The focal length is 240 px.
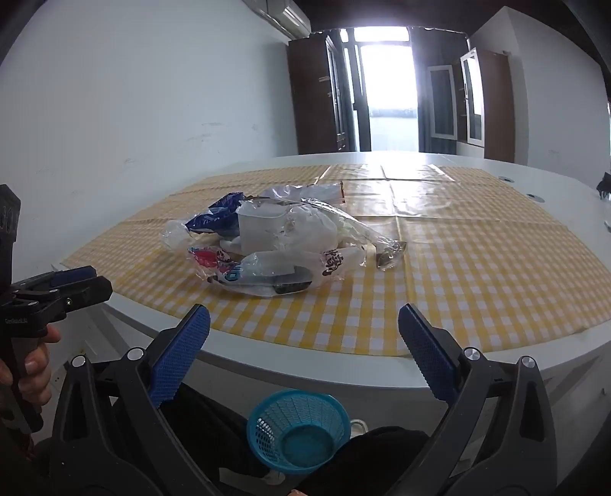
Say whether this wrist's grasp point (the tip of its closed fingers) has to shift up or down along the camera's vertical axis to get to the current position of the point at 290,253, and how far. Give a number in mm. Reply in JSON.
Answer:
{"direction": "up", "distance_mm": 25}

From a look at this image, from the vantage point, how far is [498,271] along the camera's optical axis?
0.203m

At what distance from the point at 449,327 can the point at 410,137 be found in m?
3.702

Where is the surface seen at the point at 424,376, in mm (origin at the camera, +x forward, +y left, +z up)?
(76, -50, -56)

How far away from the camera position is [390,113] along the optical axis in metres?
3.023

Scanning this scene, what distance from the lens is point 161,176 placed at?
0.891 metres

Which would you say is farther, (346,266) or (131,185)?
(131,185)

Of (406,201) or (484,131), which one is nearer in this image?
(406,201)

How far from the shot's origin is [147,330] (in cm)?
20.1

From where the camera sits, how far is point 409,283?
0.220m

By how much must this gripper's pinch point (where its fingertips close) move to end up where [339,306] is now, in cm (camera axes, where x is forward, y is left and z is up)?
(7.7, -3.1, -2.3)

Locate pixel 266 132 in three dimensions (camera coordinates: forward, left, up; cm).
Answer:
(181.7, 31.4, 92.2)

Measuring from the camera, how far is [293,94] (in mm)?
2232

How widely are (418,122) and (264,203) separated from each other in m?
3.444

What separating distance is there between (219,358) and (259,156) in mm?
1772

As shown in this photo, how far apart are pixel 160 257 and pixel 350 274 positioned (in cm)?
29.9

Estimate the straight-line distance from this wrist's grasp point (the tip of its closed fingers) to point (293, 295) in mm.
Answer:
100

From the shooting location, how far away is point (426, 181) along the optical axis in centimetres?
56.4

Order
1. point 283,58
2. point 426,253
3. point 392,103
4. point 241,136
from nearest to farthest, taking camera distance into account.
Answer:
point 426,253
point 241,136
point 283,58
point 392,103

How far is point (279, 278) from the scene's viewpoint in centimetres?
23.4

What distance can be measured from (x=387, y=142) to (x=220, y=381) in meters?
3.645

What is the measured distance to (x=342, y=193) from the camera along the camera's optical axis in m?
0.315

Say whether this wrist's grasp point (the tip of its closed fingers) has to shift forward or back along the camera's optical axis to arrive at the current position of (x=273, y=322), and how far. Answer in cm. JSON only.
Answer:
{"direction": "forward", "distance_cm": 6.9}

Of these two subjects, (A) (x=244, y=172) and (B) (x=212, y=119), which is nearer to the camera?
(A) (x=244, y=172)

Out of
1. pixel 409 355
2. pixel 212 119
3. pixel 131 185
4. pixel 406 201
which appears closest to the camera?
pixel 409 355

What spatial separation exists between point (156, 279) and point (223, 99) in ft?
4.513

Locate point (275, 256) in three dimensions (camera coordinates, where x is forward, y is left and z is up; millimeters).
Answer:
(242, 30, -16)
